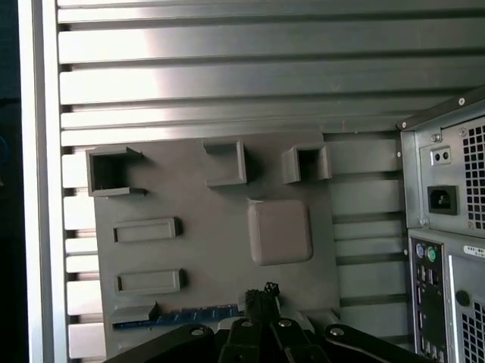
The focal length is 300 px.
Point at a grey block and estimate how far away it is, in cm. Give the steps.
Pixel: (108, 162)
Edges: (114, 147), (117, 195)
Span in pixels = sqrt((117 - 114)^2 + (195 - 147)^2) = 48 px
Physical span ≈ 3.9 cm
Distance from the camera = focal length * physical span / span in pixels = 300 * 3.9 / 48 = 24.4 cm
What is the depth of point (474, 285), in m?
0.203
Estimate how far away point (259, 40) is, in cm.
28.9
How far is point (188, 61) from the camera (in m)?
0.287
